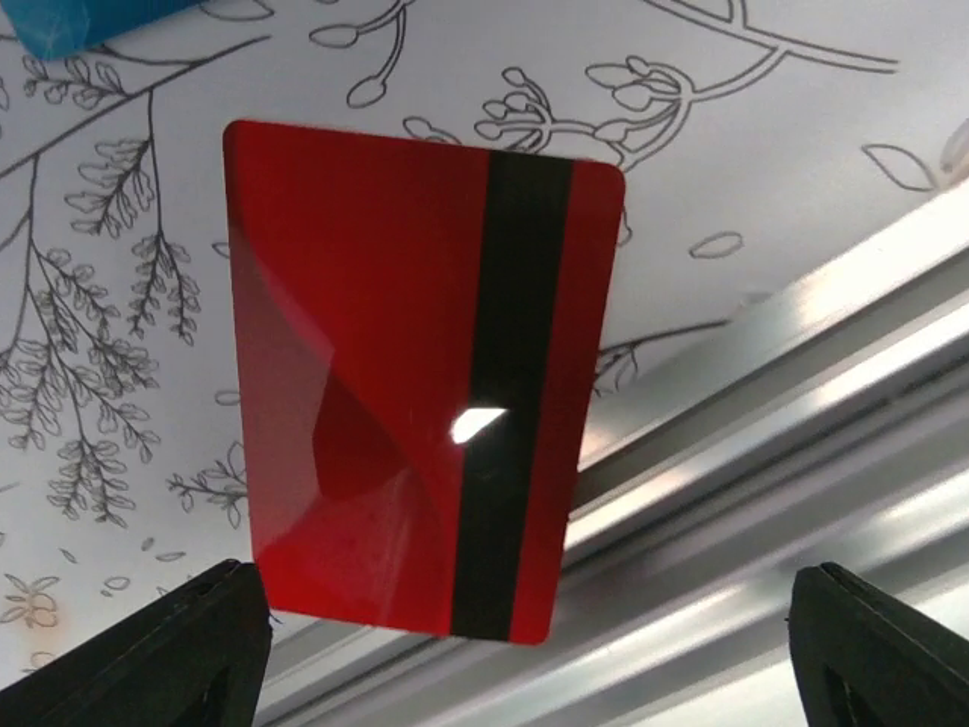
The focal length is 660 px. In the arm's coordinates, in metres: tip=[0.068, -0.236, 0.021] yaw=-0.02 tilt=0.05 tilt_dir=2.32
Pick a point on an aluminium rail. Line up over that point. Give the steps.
Aluminium rail: at (931, 370)
Going straight down, the gripper lands at: (534, 534)
Offset right in the picture: about 0.057 m
Offset up in the picture: about 0.030 m
Picture right, in the arm's axes = (cos(yaw), sin(yaw)) = (cos(-0.02), sin(-0.02)) = (1.000, -0.020)
Picture up, in the arm's axes = (-sin(yaw), cos(yaw)) = (0.020, 1.000)
Move = offset right * picture right + offset up * picture up = 0.057 * (1.000, -0.020) + 0.030 * (0.020, 1.000) = (0.058, 0.029) m
Target = tip + move = (0.068, -0.236) + (0.058, 0.029) = (0.126, -0.207) m
Length of the move = sqrt(0.058^2 + 0.029^2) = 0.065 m
Lined up to begin with (within 0.02 m)? 0.065 >= 0.02, so no
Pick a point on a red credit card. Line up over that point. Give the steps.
Red credit card: at (420, 379)
Going straight down, the gripper lands at: (534, 534)
Offset right in the picture: about -0.017 m
Offset up in the picture: about 0.028 m
Picture right, in the arm's axes = (cos(yaw), sin(yaw)) = (cos(-0.02), sin(-0.02)) = (1.000, -0.020)
Picture up, in the arm's axes = (-sin(yaw), cos(yaw)) = (0.020, 1.000)
Move = offset right * picture right + offset up * picture up = -0.017 * (1.000, -0.020) + 0.028 * (0.020, 1.000) = (-0.016, 0.028) m
Target = tip + move = (0.068, -0.236) + (-0.016, 0.028) = (0.052, -0.208) m
Length of the move = sqrt((-0.016)^2 + 0.028^2) = 0.032 m
Lined up to begin with (within 0.02 m)? 0.032 >= 0.02, so no
